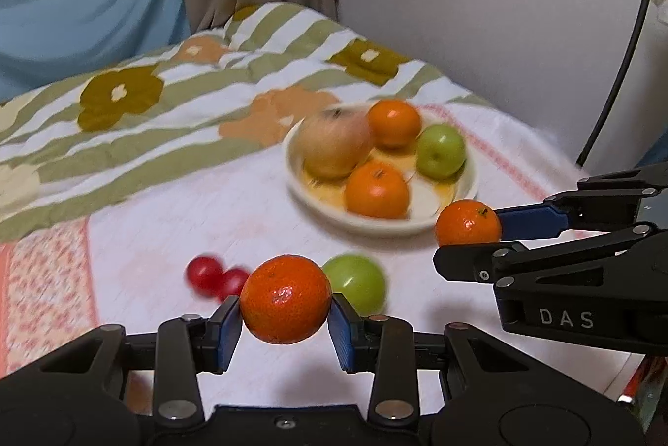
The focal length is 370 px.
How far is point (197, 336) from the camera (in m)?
0.11
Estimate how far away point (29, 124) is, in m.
0.85
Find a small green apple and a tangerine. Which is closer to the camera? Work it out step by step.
Small green apple: pixel (440, 144), depth ≈ 32.3 cm
Tangerine: pixel (285, 297), depth ≈ 13.2 cm
Comparison: 13.2 < 32.3
Closer to the camera: tangerine
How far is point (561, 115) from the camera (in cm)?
73.6
